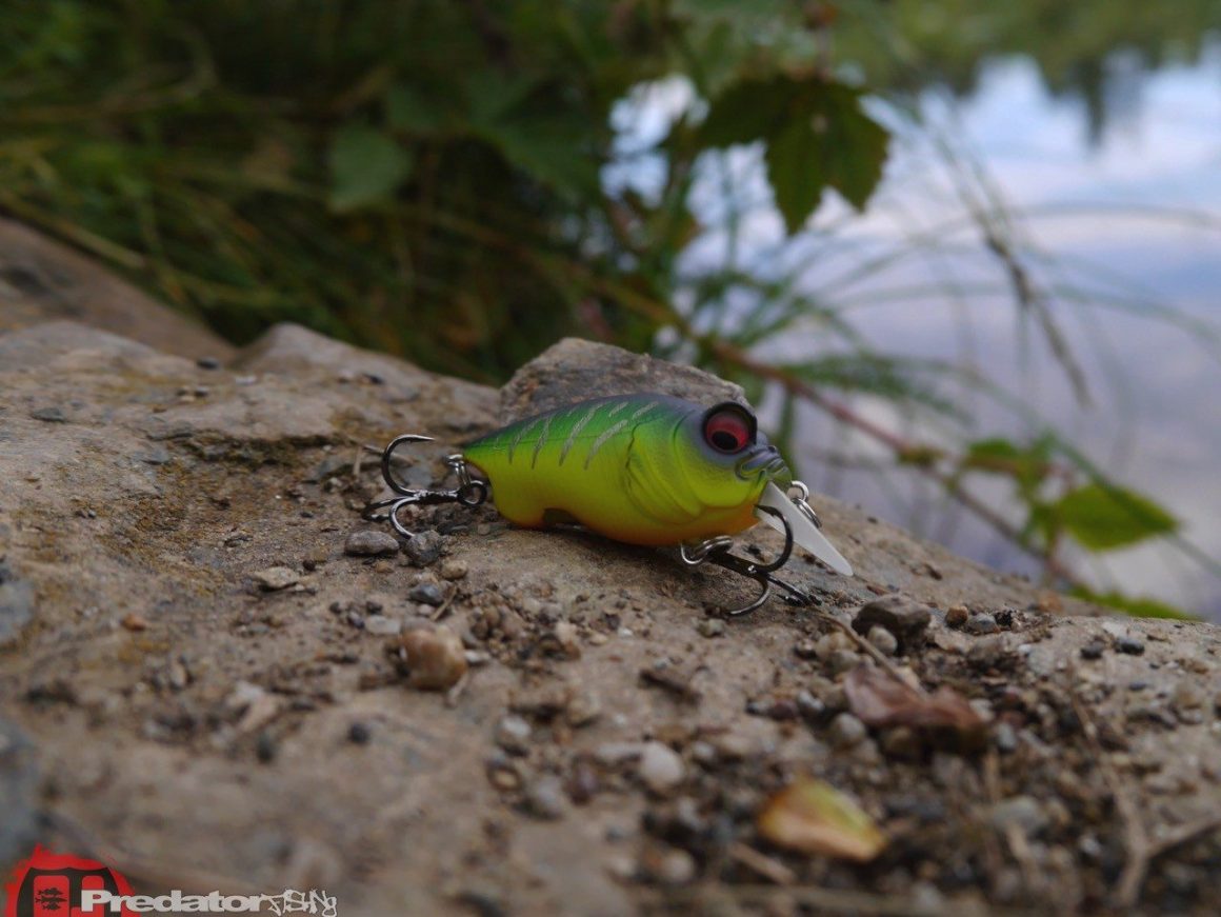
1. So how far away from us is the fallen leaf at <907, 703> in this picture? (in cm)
~18.5 centimetres
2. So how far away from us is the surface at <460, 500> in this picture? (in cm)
~23.1 centimetres
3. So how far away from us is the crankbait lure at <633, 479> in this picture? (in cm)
~20.7 centimetres
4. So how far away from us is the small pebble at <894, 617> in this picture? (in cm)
~20.4 centimetres
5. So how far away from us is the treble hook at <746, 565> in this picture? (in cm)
~21.8 centimetres
